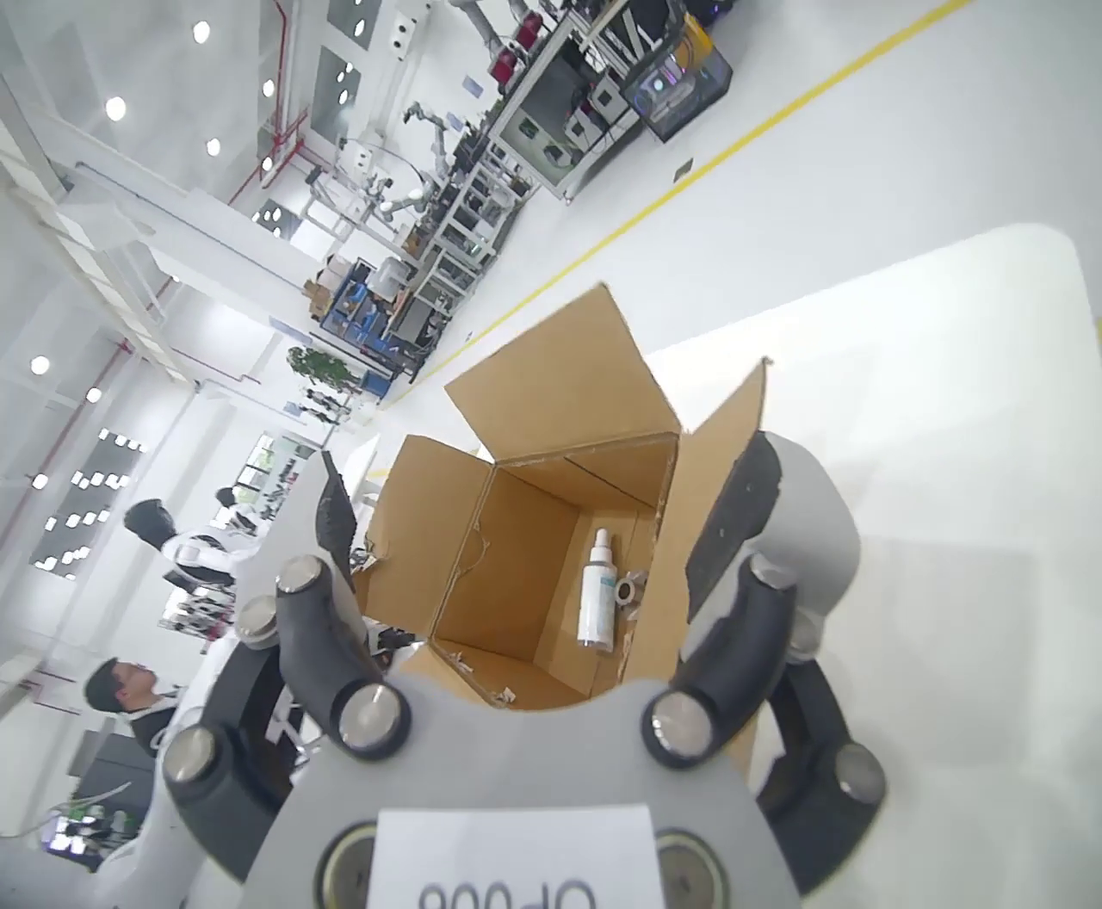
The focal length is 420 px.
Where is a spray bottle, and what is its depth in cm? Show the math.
Location: (597, 594)
Edges: (595, 649), (601, 528)
Apparent span = sqrt((601 - 595)**2 + (649 - 528)**2) = 121 px
True span ~ 13.9 cm
Distance = focal length * true span / apparent span = 420 * 13.9 / 121 = 48.2 cm
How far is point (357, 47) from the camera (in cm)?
635.9
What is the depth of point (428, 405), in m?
4.426
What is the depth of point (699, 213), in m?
1.849
